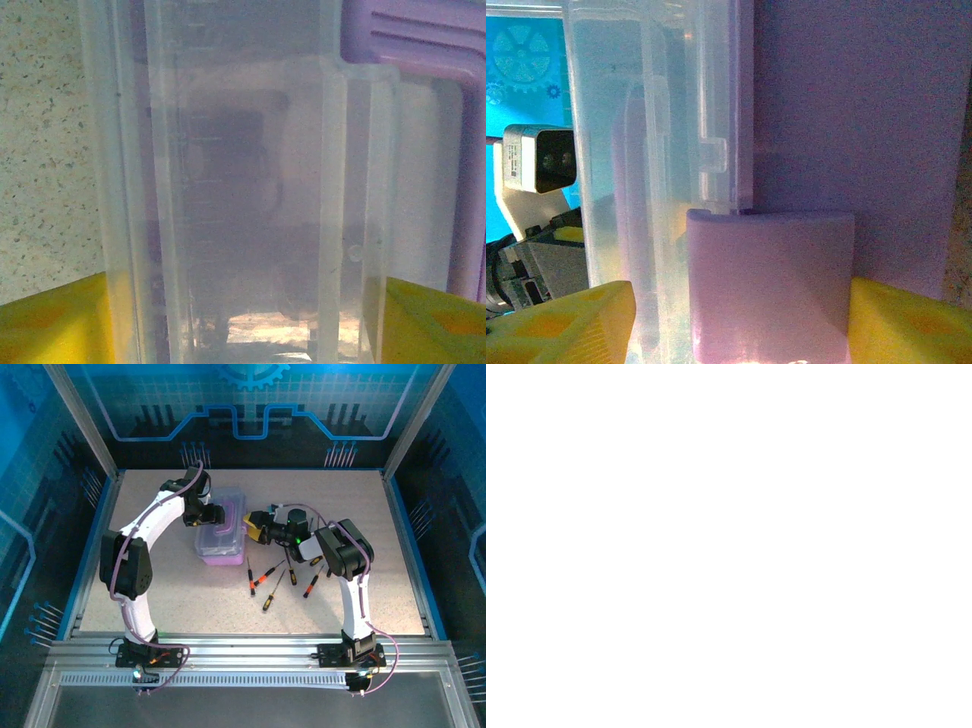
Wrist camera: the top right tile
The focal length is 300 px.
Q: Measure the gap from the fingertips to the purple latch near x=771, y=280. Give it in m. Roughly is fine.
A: Approx. 0.02 meters
